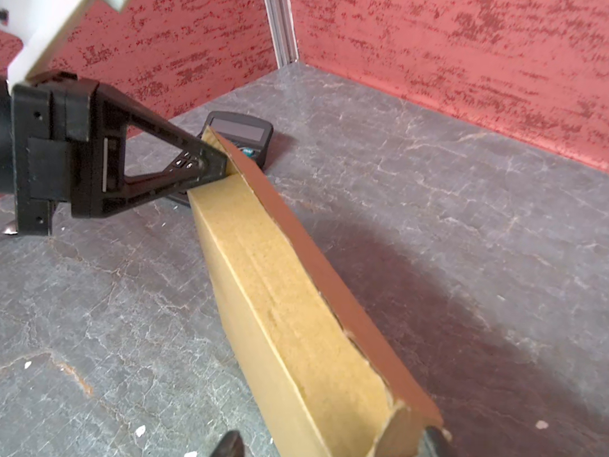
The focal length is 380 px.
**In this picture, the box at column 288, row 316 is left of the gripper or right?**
Left

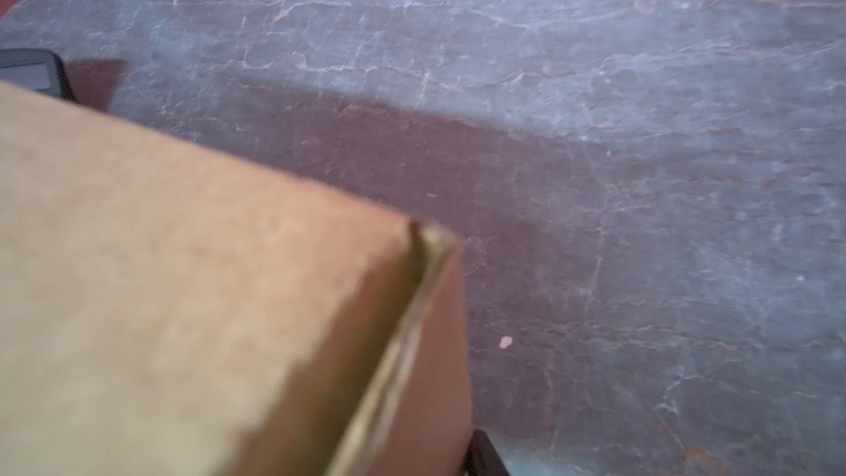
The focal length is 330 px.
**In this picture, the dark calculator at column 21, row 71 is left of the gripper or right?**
Left

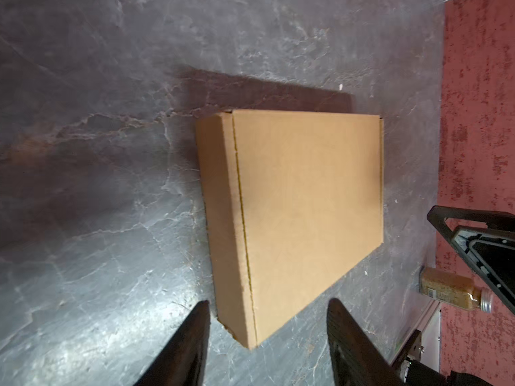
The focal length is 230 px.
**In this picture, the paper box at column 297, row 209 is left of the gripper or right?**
Right

